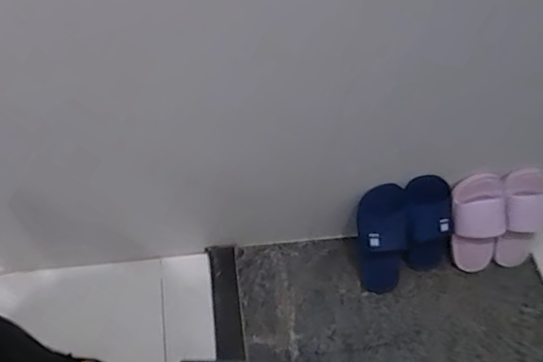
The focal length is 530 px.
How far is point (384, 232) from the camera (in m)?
1.109
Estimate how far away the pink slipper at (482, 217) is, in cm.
114.6
